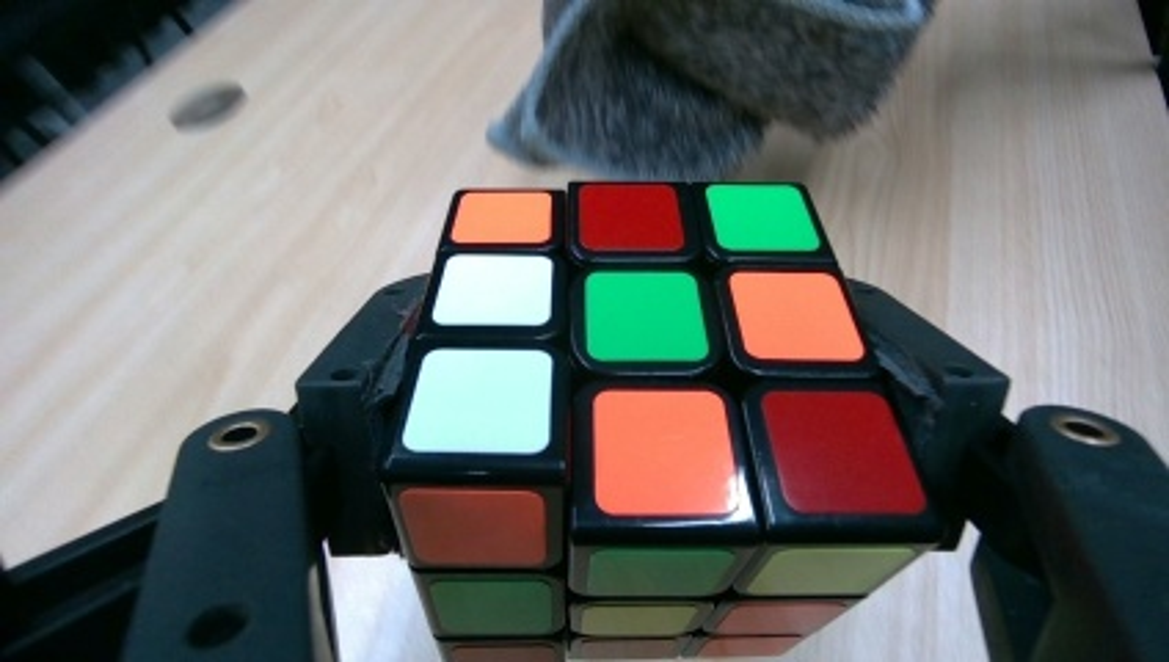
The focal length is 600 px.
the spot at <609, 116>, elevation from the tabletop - 5.4cm
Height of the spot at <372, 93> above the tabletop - 0.0cm
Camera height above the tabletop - 18.7cm
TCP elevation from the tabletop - 9.6cm
